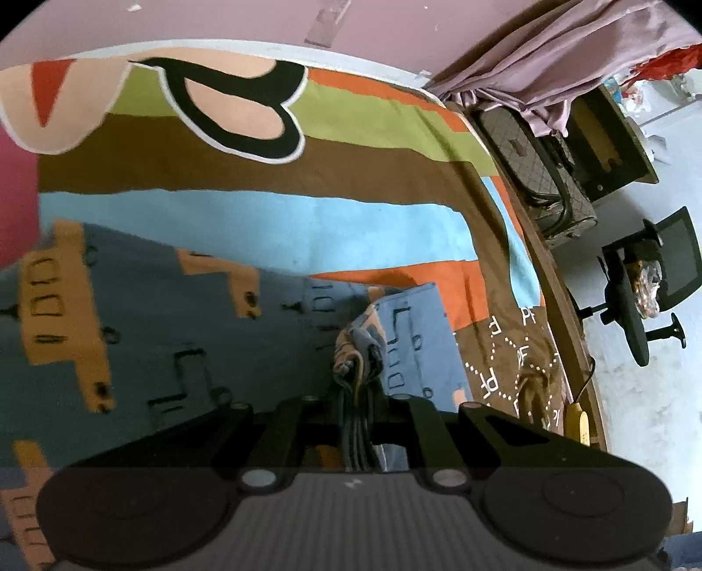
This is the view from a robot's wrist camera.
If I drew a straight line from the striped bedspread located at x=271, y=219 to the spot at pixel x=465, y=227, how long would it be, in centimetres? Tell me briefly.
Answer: 24.0 centimetres or so.
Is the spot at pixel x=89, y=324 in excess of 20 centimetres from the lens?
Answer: no
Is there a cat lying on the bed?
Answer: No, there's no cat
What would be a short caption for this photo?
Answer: Gripper pinching patterned blue cloth on a bed
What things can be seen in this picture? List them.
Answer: Black gripper, blue patterned cloth, striped bedspread, office chair, brown bag, pinkish draped fabric
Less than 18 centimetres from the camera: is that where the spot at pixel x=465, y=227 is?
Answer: no
